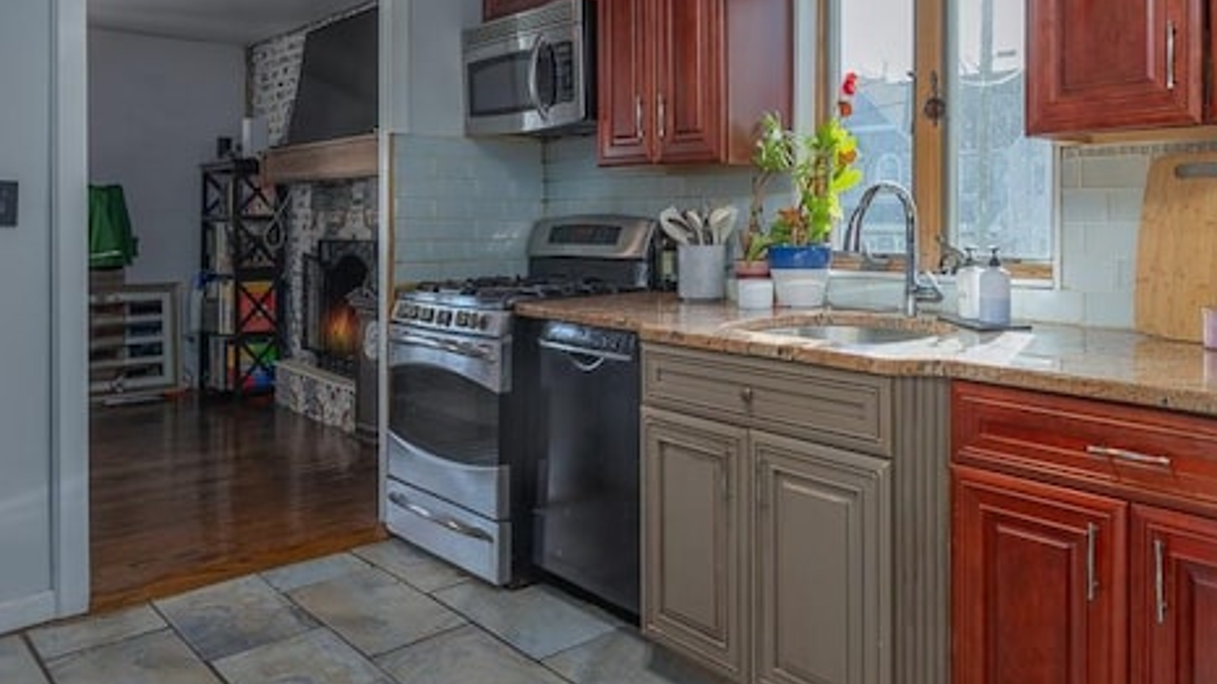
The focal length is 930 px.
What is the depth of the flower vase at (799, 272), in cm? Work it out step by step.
Edges: (799, 245), (799, 309)
True size ≈ 18.6 cm
Size in the image = 309 - 245 = 64 px
Distance = focal length · true size / size in the image = 930 · 18.6 / 64 = 270.3 cm
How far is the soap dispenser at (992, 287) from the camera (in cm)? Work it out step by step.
Edges: (995, 247), (994, 327)
True size ≈ 19.4 cm
Size in the image = √((995 - 994)² + (327 - 247)²) = 80 px
Distance = focal length · true size / size in the image = 930 · 19.4 / 80 = 225.5 cm
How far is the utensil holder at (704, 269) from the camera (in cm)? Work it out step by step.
Edges: (701, 243), (701, 302)
True size ≈ 18.5 cm
Size in the image = 302 - 243 = 59 px
Distance = focal length · true size / size in the image = 930 · 18.5 / 59 = 291.6 cm
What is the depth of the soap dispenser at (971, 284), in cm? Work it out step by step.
Edges: (971, 248), (966, 319)
True size ≈ 17.7 cm
Size in the image = √((971 - 966)² + (319 - 248)²) = 71 px
Distance = focal length · true size / size in the image = 930 · 17.7 / 71 = 231.8 cm
